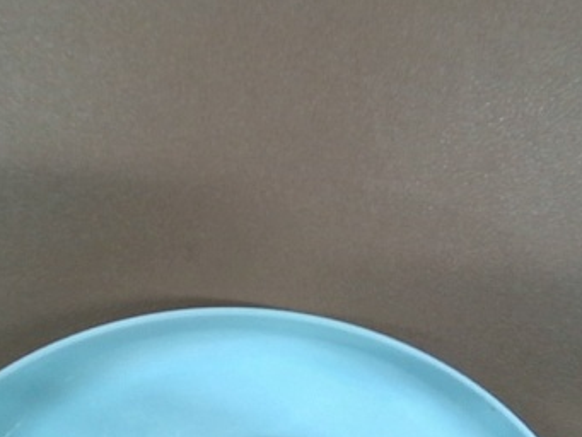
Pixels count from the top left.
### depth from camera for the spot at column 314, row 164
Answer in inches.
6.3 in

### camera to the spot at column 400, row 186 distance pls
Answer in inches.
6.3 in

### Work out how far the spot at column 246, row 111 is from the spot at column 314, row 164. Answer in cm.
2.0 cm

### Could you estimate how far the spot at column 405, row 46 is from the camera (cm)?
15.8 cm

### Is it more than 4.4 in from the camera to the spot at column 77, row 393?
yes

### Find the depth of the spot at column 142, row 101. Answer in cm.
15.8 cm

